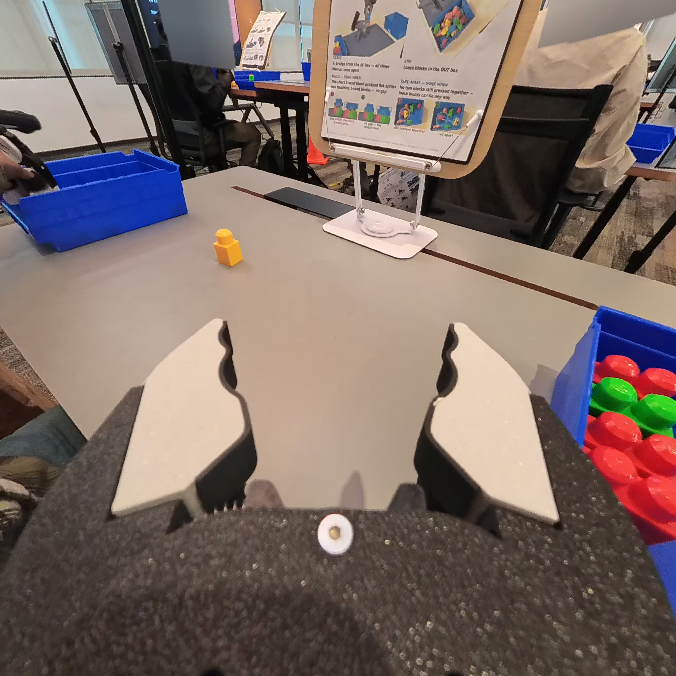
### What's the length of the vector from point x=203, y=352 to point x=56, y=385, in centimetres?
37.0 cm

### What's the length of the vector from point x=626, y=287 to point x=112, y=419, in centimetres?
72.4 cm

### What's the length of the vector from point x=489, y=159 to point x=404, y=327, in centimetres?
94.4 cm

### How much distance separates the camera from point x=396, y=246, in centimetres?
58.8 cm

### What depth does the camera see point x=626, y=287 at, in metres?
0.505 m

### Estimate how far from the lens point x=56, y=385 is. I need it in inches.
13.1 in

